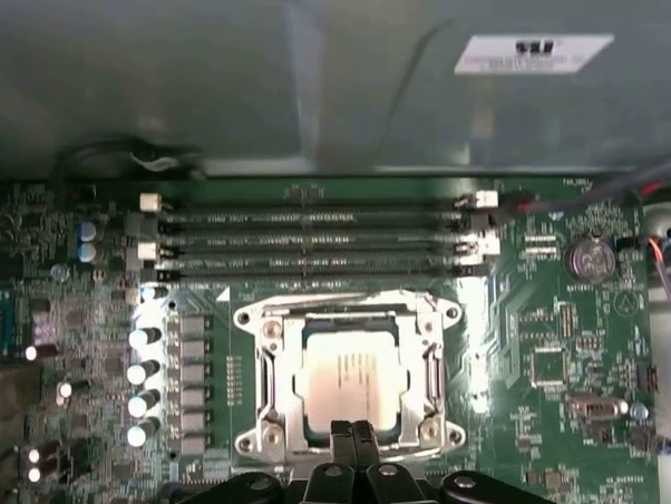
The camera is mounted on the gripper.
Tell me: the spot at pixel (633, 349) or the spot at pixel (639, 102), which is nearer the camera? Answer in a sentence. Pretty sure it's the spot at pixel (639, 102).
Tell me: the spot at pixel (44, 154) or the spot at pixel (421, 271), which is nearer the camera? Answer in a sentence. Pretty sure it's the spot at pixel (44, 154).
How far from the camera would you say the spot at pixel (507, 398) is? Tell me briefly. Roughly 0.200 metres.
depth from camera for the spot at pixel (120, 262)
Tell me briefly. 0.196 metres from the camera.
